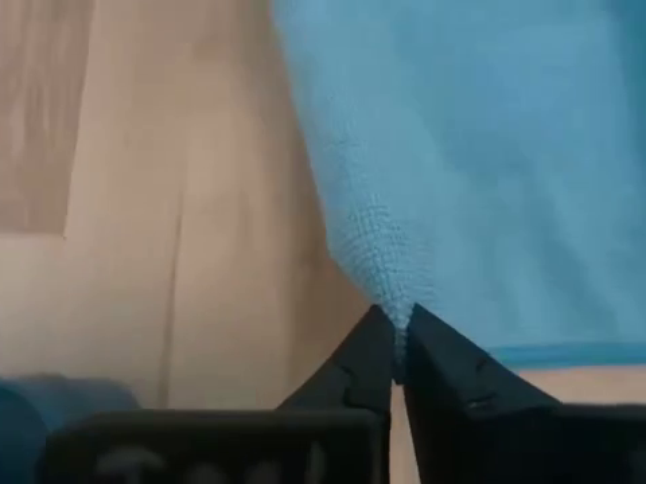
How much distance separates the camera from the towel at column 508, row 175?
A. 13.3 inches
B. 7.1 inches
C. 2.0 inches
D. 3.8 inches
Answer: B
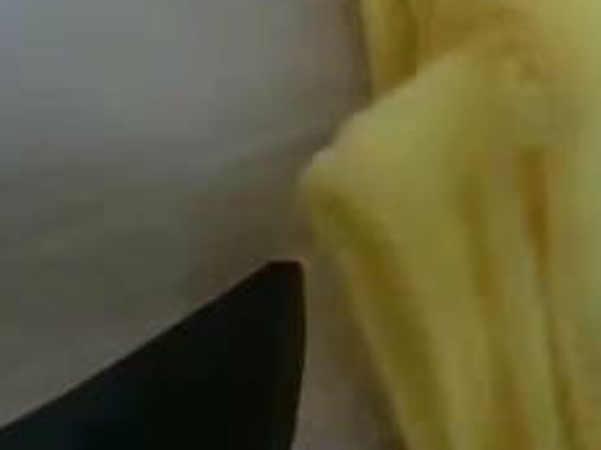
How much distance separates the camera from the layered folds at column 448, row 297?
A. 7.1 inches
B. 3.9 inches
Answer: B
